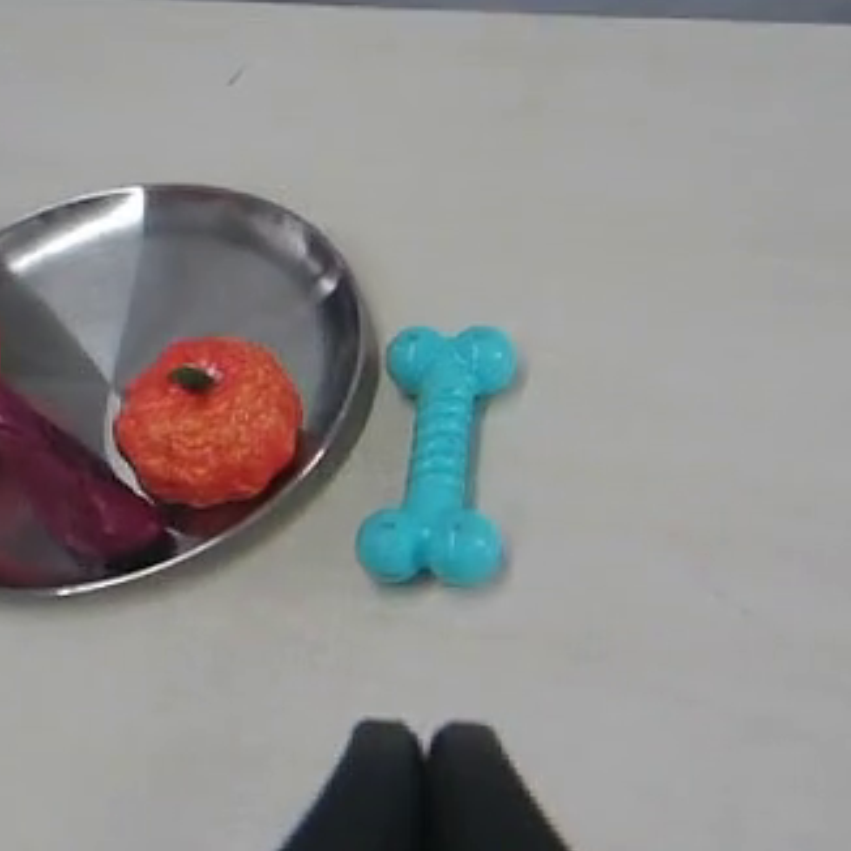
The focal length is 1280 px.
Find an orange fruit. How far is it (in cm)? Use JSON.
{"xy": [207, 418], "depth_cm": 54.2}
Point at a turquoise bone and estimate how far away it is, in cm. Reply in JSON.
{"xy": [442, 455], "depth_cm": 54.5}
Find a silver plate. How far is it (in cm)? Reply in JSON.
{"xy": [150, 244], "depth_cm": 68.6}
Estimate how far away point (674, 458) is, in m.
0.556
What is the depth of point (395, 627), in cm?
52.6
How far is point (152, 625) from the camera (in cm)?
54.7
